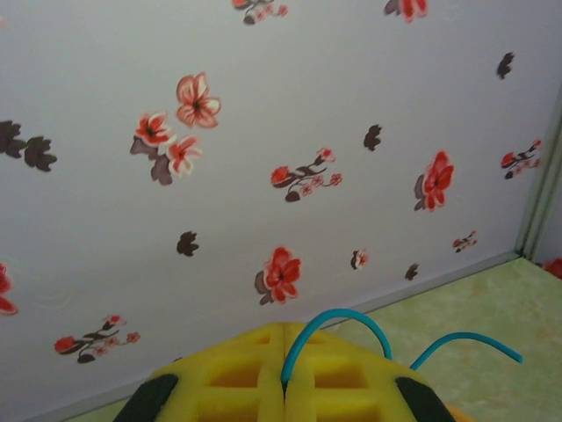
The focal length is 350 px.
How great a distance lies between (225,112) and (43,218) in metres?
0.266

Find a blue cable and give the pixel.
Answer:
[338,315]

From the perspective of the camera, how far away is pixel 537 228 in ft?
2.498

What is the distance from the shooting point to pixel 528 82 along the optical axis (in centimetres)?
61.6

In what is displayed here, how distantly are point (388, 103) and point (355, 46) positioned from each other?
105 millimetres

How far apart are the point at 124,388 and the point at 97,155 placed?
390 millimetres

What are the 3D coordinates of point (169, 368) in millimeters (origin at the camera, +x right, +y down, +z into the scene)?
(-22, 31, 67)

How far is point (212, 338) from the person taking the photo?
60.3cm

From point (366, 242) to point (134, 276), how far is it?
39.9 centimetres

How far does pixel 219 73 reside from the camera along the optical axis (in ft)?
1.425

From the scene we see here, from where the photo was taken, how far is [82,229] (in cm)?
45.2

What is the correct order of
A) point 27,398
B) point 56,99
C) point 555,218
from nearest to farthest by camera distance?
1. point 56,99
2. point 27,398
3. point 555,218

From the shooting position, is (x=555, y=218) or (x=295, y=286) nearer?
(x=295, y=286)

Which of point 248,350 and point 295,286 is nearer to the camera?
point 248,350

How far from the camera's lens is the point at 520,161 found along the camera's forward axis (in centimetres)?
69.5

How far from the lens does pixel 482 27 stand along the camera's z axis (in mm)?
538

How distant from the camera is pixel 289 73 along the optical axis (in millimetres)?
465

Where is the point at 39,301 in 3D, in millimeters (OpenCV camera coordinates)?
(-333, 124, 470)
